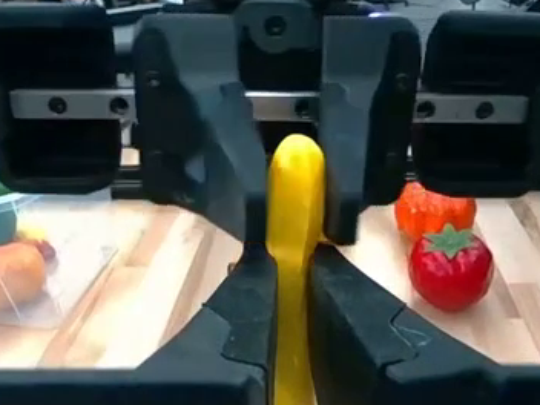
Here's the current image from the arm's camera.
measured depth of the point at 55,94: 6.0 in
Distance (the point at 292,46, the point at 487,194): 3.3 in
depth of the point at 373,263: 20.2 in
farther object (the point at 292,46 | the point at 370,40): the point at 292,46
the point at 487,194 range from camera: 6.8 in
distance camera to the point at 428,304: 17.8 in
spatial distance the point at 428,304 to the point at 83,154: 14.3 in
